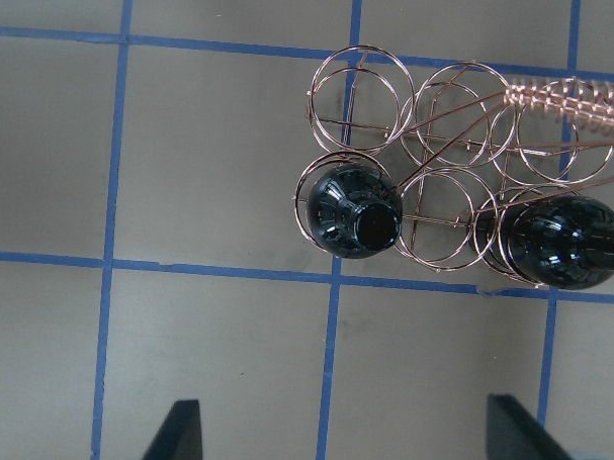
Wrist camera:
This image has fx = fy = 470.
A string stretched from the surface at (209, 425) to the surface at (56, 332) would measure 194 millimeters.
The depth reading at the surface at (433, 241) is 506 millimeters.
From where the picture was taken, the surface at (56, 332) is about 505 millimeters away.
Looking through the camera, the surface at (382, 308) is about 509 millimeters away.
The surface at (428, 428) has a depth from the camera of 513 millimeters.
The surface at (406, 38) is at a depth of 501 millimeters.
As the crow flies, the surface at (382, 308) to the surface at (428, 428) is 141 millimeters.
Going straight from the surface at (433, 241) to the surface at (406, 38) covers 217 millimeters.
